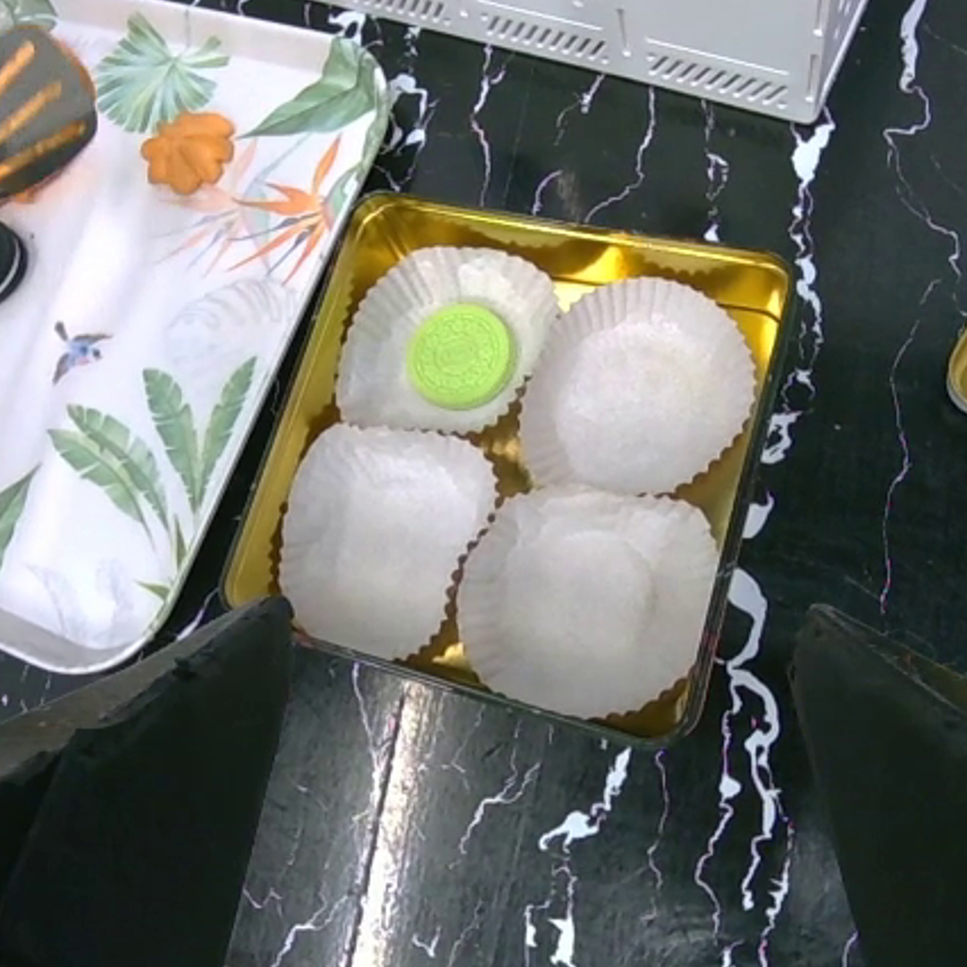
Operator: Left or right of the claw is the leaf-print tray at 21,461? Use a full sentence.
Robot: In the photo, the leaf-print tray is found to the left of the gripper.
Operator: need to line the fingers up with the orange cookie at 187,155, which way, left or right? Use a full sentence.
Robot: The lateral correction needed for the orange cookie at 187,155 is to the left.
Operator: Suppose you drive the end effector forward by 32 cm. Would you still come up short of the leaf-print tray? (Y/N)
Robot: N
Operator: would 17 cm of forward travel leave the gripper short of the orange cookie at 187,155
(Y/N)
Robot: Y
